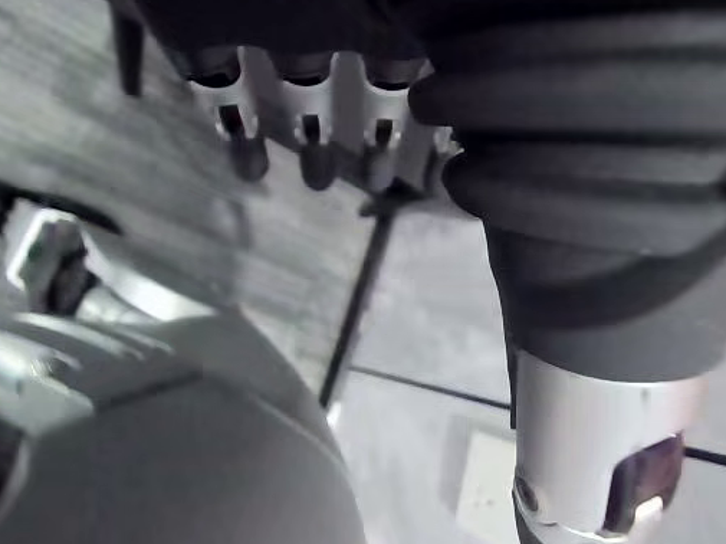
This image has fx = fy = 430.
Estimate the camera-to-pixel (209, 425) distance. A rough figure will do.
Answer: 4 inches.
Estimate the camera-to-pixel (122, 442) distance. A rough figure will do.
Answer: 3 inches.
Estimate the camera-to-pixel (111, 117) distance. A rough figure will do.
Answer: 23 inches.
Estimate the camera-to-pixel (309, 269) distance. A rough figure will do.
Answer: 28 inches.
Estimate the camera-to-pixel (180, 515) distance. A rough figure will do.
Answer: 3 inches.
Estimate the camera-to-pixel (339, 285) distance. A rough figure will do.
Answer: 29 inches.
